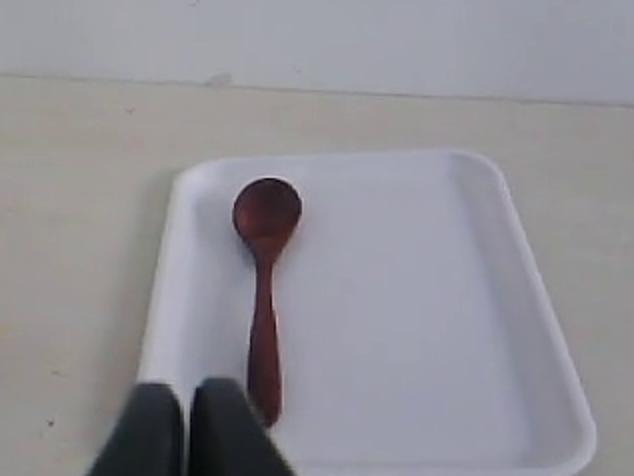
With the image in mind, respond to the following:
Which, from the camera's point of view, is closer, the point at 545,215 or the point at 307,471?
the point at 307,471

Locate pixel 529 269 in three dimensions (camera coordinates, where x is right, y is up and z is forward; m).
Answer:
(0.107, -0.015, 0.524)

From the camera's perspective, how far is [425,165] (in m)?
0.620

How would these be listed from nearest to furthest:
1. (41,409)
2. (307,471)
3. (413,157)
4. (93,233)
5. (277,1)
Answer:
(307,471), (41,409), (93,233), (413,157), (277,1)

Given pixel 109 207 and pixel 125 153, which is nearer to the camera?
pixel 109 207

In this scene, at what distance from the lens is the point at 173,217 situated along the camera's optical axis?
1.863 ft

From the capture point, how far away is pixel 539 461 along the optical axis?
16.85 inches

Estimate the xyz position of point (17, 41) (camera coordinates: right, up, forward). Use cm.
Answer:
(-22.9, 15.1, 73.1)

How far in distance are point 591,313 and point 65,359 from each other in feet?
0.855

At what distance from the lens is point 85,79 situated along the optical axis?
0.746m

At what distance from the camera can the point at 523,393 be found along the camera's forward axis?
1.521 ft

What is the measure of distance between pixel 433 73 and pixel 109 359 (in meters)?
0.329

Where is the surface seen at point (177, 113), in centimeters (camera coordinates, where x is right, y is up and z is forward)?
(-10.0, 9.0, 69.7)

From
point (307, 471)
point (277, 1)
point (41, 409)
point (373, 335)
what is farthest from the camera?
point (277, 1)

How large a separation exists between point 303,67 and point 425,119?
9.6 cm

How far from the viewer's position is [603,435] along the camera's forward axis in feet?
1.456

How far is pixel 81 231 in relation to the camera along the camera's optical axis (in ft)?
1.889

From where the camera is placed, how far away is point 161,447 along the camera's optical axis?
97 mm

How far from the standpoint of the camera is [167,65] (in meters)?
0.722

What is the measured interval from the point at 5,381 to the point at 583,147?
38.3 cm

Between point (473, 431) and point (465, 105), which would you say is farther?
point (465, 105)

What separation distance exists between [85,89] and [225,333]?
31.6 centimetres

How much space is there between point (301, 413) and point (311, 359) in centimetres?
3.7
